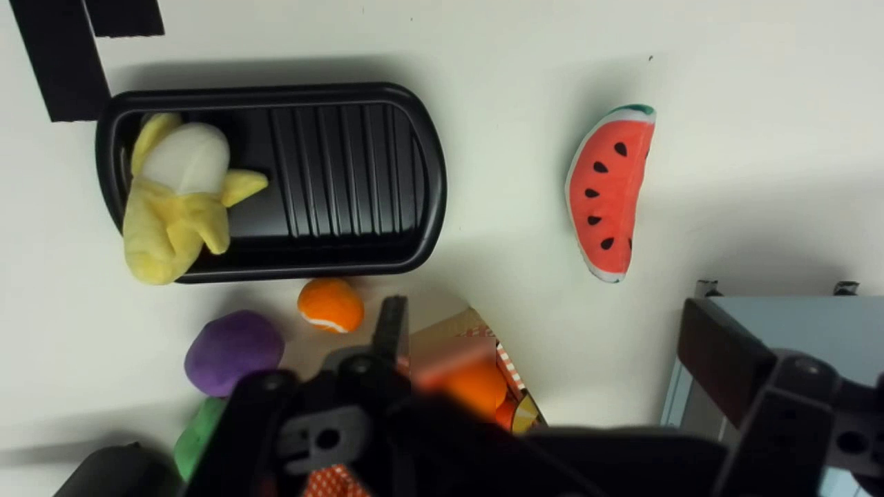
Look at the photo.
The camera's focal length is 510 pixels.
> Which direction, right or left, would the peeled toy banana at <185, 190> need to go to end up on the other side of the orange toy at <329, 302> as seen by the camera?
Right.
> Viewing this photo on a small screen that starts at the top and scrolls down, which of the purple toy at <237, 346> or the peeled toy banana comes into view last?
The purple toy.
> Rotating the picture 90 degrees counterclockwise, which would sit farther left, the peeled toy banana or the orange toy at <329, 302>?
The peeled toy banana.
